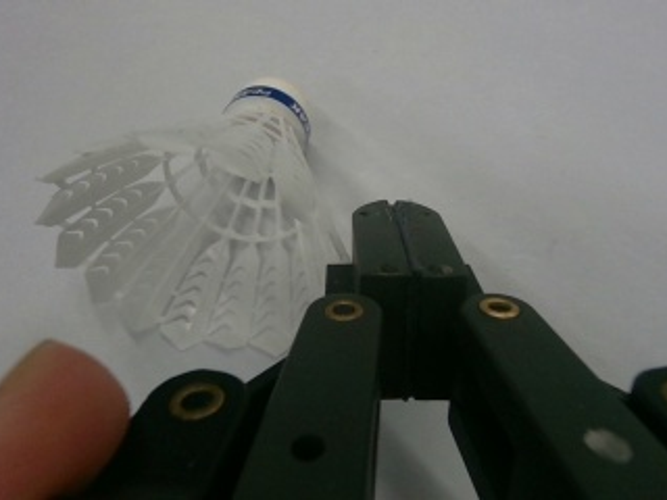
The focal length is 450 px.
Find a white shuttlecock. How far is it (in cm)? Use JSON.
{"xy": [190, 213], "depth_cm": 13.0}
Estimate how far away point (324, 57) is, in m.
0.180
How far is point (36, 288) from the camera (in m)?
0.135
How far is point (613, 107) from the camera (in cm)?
15.9
